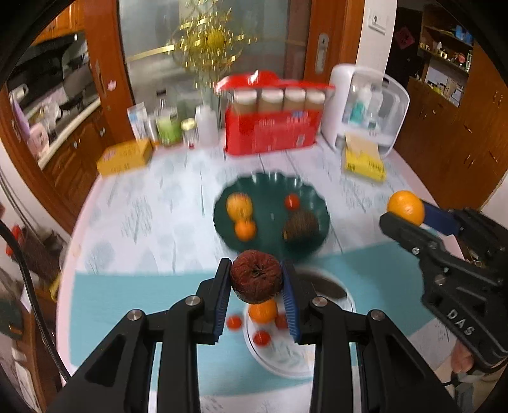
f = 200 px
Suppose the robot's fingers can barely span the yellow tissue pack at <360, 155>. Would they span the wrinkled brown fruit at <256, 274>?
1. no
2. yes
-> 2
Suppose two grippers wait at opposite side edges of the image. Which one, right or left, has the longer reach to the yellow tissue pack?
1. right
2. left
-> 2
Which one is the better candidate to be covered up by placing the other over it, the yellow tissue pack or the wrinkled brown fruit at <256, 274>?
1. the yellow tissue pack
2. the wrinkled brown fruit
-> 2
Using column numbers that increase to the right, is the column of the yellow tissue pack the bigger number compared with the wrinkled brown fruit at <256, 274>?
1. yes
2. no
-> 1
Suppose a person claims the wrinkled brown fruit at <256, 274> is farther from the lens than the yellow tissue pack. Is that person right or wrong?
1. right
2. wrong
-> 2
